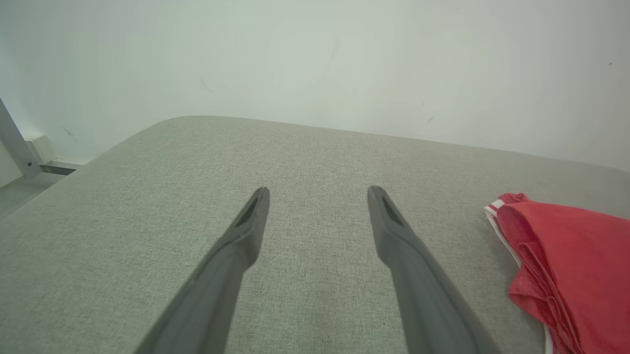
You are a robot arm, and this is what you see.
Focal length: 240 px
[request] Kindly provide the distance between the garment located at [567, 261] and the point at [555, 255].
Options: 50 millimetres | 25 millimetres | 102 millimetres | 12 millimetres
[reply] 12 millimetres
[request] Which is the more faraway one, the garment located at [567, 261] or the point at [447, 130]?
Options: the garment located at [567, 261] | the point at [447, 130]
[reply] the point at [447, 130]
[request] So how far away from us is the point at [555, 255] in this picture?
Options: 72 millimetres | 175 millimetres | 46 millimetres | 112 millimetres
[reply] 175 millimetres
